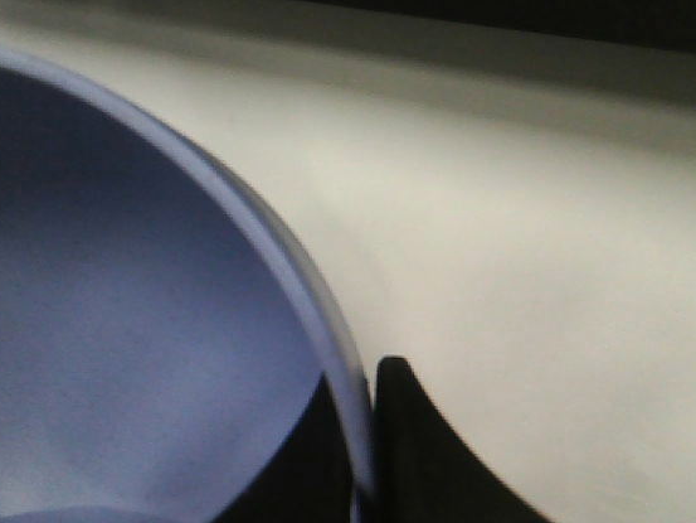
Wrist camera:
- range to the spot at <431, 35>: 321 millimeters
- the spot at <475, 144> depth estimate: 329 millimeters
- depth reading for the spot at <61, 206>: 144 millimeters
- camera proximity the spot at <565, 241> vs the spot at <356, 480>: the spot at <356, 480>
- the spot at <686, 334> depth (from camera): 307 millimeters
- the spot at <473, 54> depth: 314 millimeters
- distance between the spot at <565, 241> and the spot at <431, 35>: 129 millimeters
